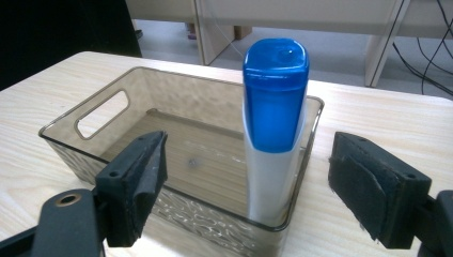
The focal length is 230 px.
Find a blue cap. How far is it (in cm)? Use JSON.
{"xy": [276, 66], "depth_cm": 10.3}
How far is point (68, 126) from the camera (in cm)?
26.5
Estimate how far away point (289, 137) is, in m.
0.112
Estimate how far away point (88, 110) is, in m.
0.281
